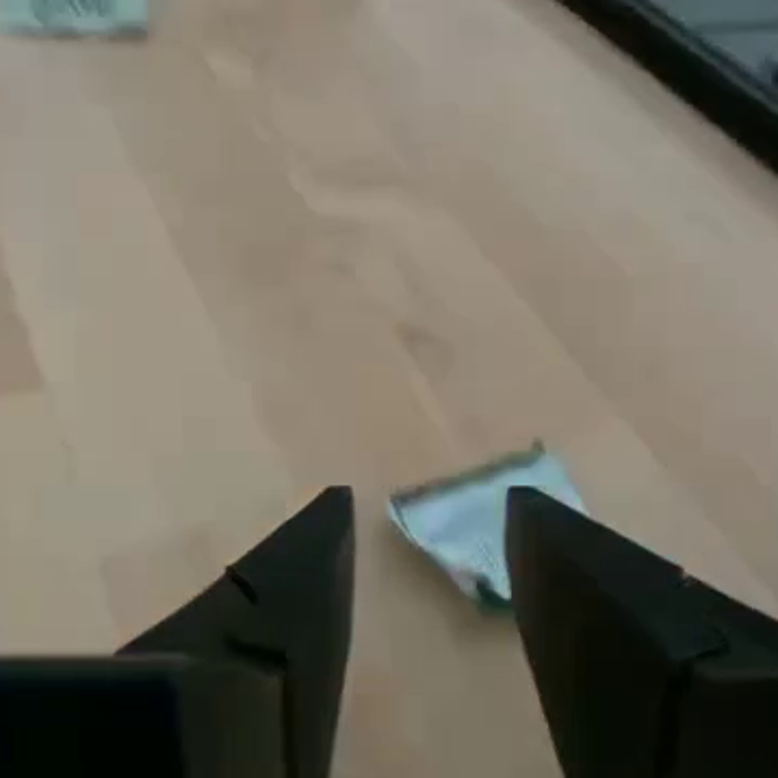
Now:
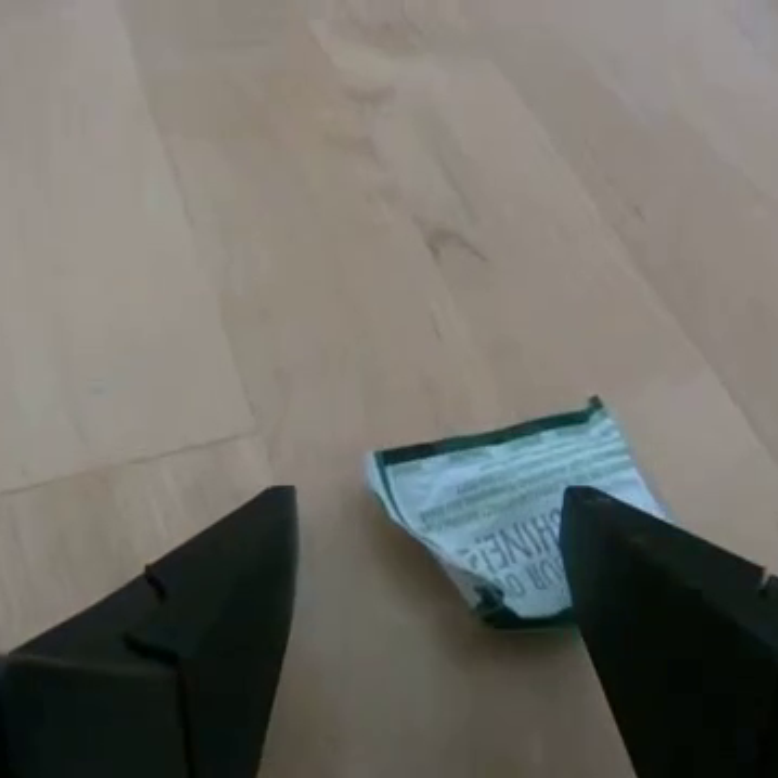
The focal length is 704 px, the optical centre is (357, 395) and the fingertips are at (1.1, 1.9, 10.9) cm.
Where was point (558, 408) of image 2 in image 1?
[511, 448]
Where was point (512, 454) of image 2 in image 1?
[485, 485]
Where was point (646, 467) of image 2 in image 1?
[582, 486]
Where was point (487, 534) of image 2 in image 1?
[475, 544]
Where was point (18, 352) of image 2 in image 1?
[114, 451]
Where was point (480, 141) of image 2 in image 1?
[431, 257]
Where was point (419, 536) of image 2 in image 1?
[427, 550]
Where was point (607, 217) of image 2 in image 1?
[536, 311]
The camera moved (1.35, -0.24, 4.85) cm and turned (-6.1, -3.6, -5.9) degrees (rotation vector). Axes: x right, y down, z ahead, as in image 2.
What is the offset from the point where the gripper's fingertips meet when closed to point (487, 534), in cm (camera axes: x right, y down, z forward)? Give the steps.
In image 1: (475, 544)
Lens distortion: small
Corrected for the turn = (475, 544) rotated by (6.1, 3.6, 5.9) degrees = (506, 482)
Parallax in y = 482 − 534 = -52 px
Pixels from centre = 482 − 395 = 87 px
Depth = (focal length × move down − pixels from centre × move ahead) ÷ parallax = (704 × (-0.24) − 87 × 4.85) ÷ (-52) = (-168.96 − 421.95) ÷ (-52) = -590.91 ÷ (-52) = 11.4 cm
Right of the camera = (x − centre x) × depth ÷ focal length = (487 − 357) × 11.4 ÷ 704 = 2.1 cm
Down from the camera = (y − centre y) × depth ÷ focal length = (534 − 395) × 11.4 ÷ 704 = 2.3 cm
Offset = (right, down, depth) − fingertips = (2.1, 2.3, 11.4) − (1.1, 1.9, 10.9) = (1.0, 0.4, 0.5) cm
If I closed now, would that point be between the fingertips? yes
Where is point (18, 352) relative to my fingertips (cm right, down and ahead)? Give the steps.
In image 1: (114, 451)
Lens distortion: small
Corrected for the turn = (114, 451) rotated by (6.1, 3.6, 5.9) degrees = (162, 353)
Parallax in x = 162 − 18 = 144 px
Pixels from centre = 162 − 357 = -195 px
Depth = (focal length × move right − pixels from centre × move ahead) ÷ parallax = (704 × 1.35 − (-195) × 4.85) ÷ 144 = (950.4 − (-945.75)) ÷ 144 = 1896.15 ÷ 144 = 13.2 cm
Right of the camera = (x − centre x) × depth ÷ focal length = (18 − 357) × 13.2 ÷ 704 = -6.4 cm
Down from the camera = (y − centre y) × depth ÷ focal length = (352 − 395) × 13.2 ÷ 704 = -0.8 cm
Offset = (right, down, depth) − fingertips = (-6.4, -0.8, 13.2) − (1.1, 1.9, 10.9) = (-7.5, -2.7, 2.3) cm
If I closed now, would that point be between the fingertips? no
